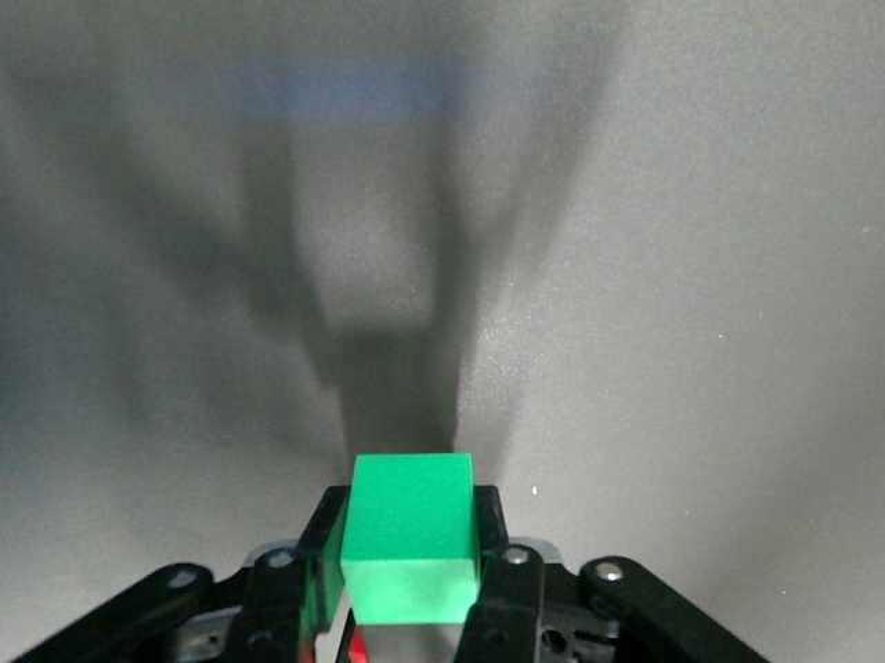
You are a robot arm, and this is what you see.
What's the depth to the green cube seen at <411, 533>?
135 mm

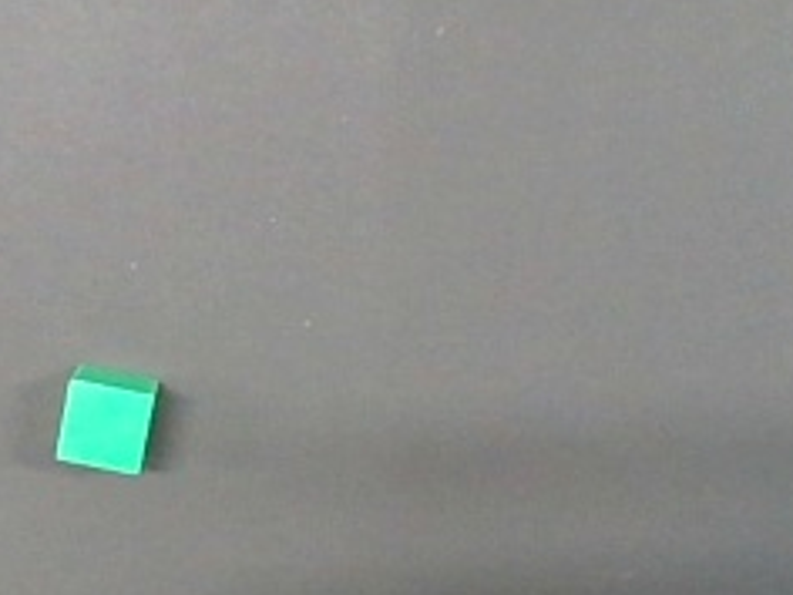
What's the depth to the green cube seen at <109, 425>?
560 mm

